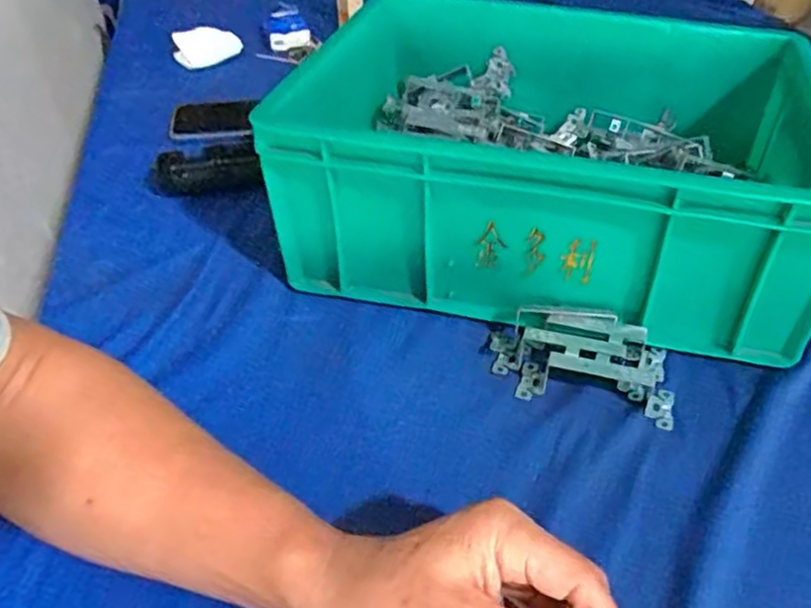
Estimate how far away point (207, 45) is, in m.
0.80
